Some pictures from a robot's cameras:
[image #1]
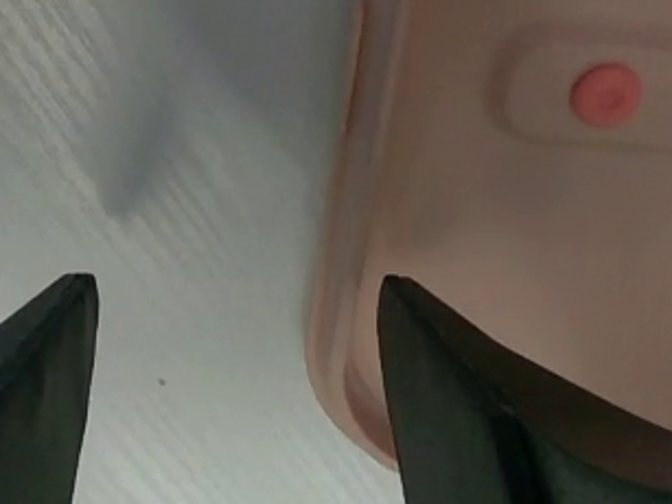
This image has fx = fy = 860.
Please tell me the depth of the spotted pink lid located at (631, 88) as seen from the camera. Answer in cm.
14.6 centimetres

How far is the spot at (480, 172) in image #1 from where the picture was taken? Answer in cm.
15.4 centimetres

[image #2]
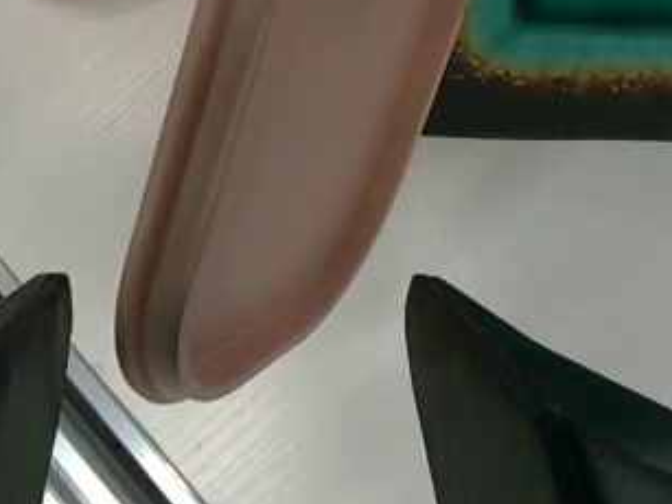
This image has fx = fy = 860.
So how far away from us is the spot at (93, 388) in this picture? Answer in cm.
33.0 centimetres

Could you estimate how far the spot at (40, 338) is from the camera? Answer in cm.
12.9 centimetres

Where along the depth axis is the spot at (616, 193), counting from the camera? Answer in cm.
32.4 centimetres

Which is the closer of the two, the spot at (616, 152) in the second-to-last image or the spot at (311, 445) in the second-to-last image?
the spot at (616, 152) in the second-to-last image

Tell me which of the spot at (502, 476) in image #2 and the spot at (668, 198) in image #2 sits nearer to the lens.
the spot at (502, 476) in image #2

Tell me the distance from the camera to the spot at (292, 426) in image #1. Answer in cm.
19.2 centimetres

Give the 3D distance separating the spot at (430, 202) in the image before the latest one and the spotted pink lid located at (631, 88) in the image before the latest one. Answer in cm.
3.8 centimetres

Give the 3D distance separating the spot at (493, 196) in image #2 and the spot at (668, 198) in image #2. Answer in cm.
6.3 centimetres

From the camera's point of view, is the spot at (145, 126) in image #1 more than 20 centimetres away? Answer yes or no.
no

